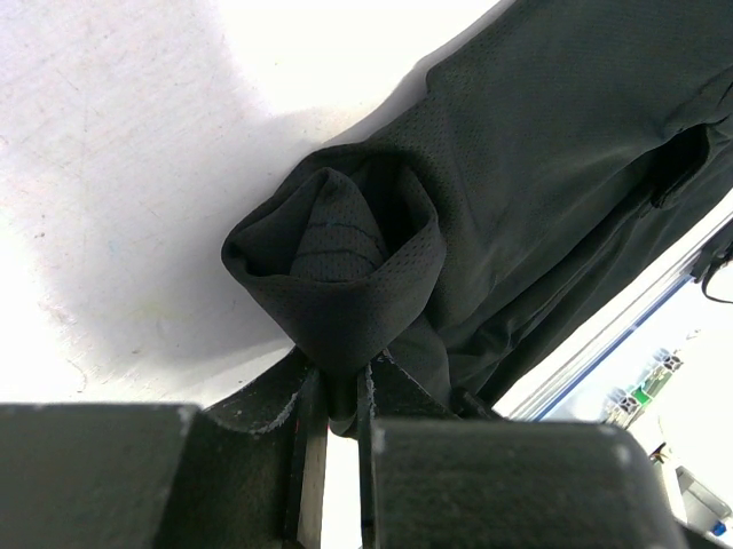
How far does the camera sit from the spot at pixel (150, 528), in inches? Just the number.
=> 1.2
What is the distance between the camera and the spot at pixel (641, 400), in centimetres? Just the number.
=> 90.1
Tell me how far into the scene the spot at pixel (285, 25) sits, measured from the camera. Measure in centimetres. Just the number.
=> 8.5
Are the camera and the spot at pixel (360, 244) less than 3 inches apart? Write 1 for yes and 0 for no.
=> 0
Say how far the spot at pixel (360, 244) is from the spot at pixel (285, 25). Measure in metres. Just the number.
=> 0.048
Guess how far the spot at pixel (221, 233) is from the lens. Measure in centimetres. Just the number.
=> 10.6
